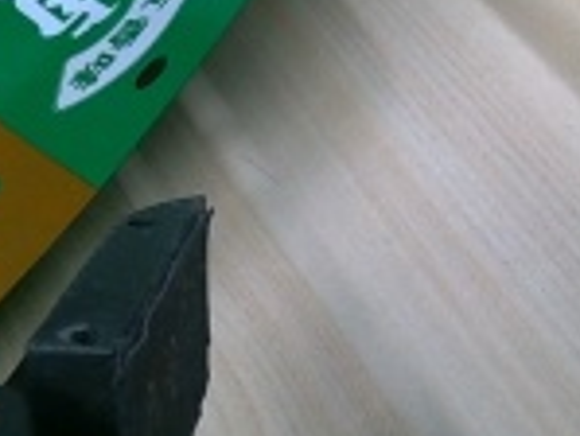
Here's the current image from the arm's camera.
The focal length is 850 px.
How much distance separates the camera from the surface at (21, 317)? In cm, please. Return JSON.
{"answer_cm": 16.4}

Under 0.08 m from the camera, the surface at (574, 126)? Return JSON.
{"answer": false}

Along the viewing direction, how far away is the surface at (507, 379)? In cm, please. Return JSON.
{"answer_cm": 14.6}

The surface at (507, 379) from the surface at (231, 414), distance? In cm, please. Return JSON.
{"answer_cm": 4.8}

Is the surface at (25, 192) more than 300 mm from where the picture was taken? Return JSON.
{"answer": false}

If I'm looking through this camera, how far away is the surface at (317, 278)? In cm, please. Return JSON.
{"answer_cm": 15.8}

